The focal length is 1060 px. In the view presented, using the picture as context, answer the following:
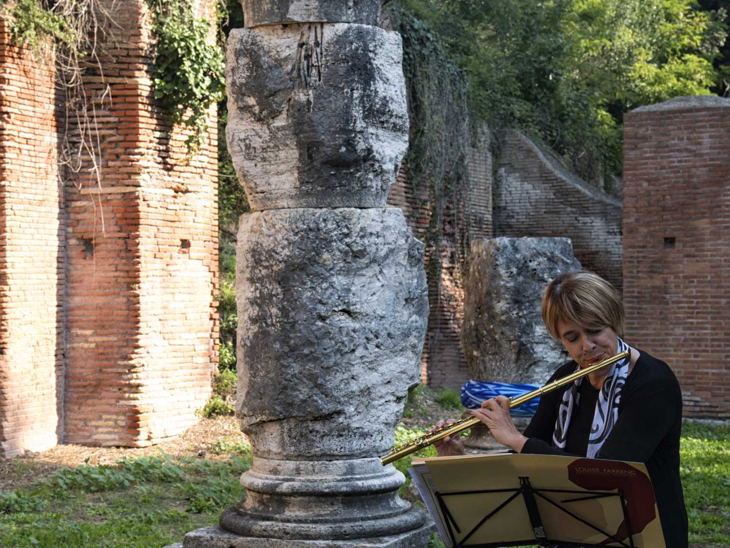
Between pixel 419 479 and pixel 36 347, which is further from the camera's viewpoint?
pixel 36 347

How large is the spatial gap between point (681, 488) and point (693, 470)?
6535 millimetres

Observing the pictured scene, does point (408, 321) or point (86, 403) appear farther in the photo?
point (86, 403)

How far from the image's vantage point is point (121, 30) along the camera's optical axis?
10.5 metres

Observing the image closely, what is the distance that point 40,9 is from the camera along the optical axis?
9837mm

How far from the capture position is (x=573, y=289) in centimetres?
334

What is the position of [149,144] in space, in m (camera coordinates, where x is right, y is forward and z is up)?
(-2.14, 10.58, 1.29)

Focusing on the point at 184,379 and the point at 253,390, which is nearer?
the point at 253,390

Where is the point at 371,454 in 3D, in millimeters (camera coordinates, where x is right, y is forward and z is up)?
(32, 5288, -899)

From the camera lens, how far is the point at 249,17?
5.46 m

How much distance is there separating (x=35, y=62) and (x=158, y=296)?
2.53 metres

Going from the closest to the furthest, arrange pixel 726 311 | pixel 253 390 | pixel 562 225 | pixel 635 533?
1. pixel 635 533
2. pixel 253 390
3. pixel 726 311
4. pixel 562 225

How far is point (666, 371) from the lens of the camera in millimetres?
3317

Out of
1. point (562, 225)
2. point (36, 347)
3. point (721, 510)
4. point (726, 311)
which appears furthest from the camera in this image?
point (562, 225)

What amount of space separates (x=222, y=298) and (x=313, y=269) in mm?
7409

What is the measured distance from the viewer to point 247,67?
5399 mm

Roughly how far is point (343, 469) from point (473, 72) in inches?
576

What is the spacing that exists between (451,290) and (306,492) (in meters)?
11.4

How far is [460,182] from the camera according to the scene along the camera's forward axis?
16.5 meters

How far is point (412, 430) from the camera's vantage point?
11.6 m

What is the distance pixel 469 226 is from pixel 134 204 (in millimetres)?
7460

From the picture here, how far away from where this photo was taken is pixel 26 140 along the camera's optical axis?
9982 mm

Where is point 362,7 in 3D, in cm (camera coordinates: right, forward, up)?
(-1, 536, 135)
